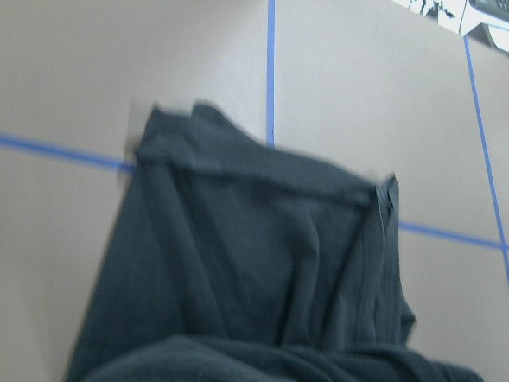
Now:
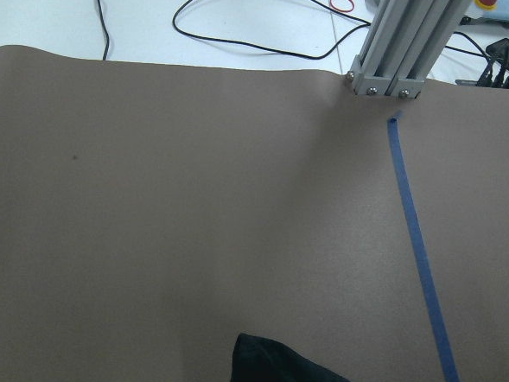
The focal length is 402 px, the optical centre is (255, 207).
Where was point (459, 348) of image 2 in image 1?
[278, 98]
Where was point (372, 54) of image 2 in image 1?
out of view
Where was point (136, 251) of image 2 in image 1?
out of view
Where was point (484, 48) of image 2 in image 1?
out of view
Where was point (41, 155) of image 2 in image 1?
out of view
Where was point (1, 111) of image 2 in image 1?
out of view
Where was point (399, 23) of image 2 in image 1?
out of view
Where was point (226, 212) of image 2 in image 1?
out of view
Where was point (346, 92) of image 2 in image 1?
out of view
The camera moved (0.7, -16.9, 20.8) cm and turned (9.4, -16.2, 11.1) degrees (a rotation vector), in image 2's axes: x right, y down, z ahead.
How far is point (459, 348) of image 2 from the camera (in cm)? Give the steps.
Match in image 1: (278, 98)
Lens distortion: small
With the camera's turn undone = (278, 98) rotated by (-9.4, 16.2, -11.1) degrees = (378, 149)
Parallax in y = 149 − 348 = -199 px
Pixels from centre = 149 − 207 = -58 px
Depth = (focal length × move down − pixels from centre × move ahead) / parallax = (402 × (-16.9) − (-58) × 20.8) / (-199) = (-6793.8 − (-1206.4)) / (-199) = -5587.4 / (-199) = 28.1 cm
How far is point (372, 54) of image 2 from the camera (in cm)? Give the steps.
Match in image 1: out of view, so can't triangulate
Estimated depth ≈ 35.4 cm
